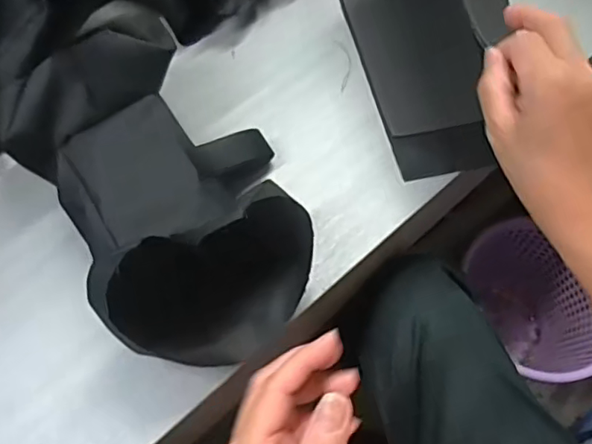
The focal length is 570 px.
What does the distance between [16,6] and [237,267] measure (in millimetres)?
286

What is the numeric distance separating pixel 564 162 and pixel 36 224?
15.72 inches

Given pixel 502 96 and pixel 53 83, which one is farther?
pixel 53 83

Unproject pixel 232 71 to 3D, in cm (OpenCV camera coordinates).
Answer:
(-6.0, -14.4, 54.1)

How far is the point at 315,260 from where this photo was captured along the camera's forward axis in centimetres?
46.7

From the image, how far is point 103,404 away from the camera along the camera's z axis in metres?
0.417

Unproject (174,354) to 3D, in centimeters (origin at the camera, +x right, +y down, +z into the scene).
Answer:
(-8.8, 9.6, 41.0)

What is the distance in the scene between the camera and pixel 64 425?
1.341 feet

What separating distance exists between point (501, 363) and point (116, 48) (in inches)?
16.34

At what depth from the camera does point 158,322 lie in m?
0.411

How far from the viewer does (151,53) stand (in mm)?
431

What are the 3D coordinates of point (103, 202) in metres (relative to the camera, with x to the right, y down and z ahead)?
(-0.141, -0.014, 0.414)

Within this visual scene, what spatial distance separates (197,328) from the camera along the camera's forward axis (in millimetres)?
420

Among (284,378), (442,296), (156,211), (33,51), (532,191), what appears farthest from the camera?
(442,296)

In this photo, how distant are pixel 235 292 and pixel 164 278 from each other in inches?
2.16

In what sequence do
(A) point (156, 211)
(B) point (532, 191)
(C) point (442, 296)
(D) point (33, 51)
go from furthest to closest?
1. (C) point (442, 296)
2. (D) point (33, 51)
3. (A) point (156, 211)
4. (B) point (532, 191)

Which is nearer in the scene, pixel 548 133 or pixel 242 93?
pixel 548 133

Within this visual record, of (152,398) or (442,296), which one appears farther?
(442,296)

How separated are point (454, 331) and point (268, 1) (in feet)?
1.233

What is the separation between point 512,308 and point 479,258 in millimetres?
116

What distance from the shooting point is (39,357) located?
429 mm

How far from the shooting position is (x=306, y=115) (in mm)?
527

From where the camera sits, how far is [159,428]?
0.417 meters
